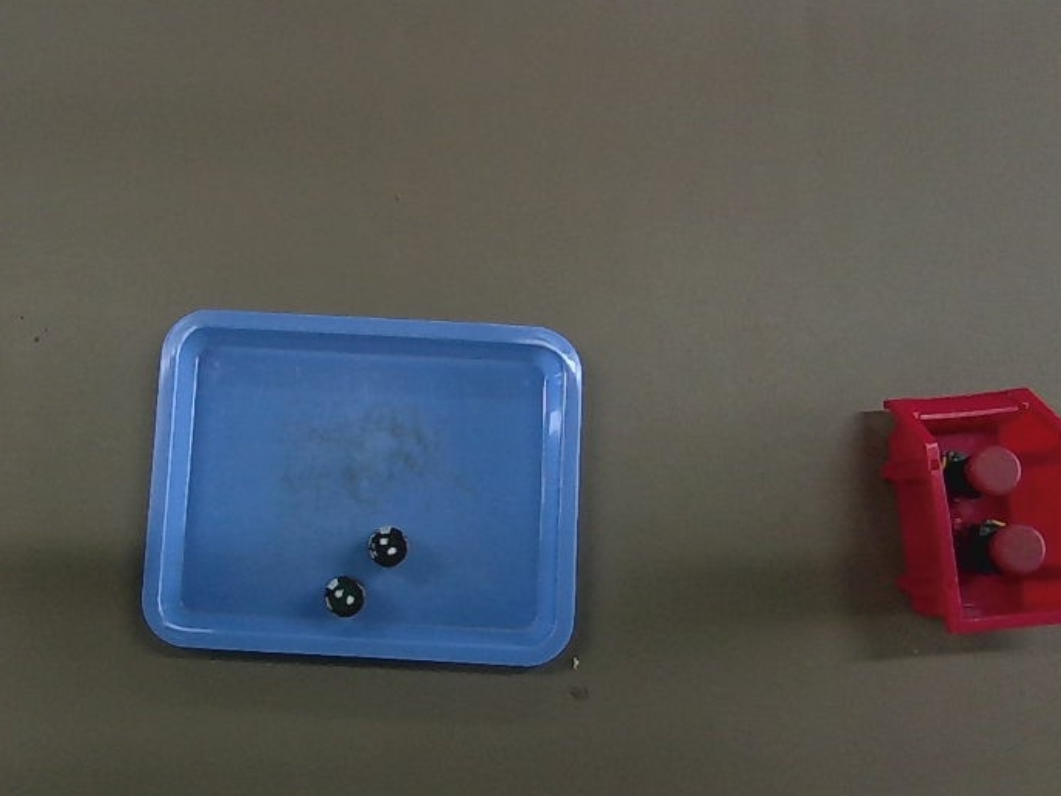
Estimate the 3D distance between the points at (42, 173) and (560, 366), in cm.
45.8
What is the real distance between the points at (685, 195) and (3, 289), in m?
0.571
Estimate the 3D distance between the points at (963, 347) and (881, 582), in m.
0.207
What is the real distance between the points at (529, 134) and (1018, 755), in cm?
62.9
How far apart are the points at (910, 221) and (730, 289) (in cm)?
16.1
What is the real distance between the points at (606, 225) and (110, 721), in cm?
56.8
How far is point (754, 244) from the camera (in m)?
0.876
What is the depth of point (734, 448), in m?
0.851
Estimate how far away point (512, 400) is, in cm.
85.6
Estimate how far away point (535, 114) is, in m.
0.888
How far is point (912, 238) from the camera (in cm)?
87.7
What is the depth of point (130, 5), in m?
0.891
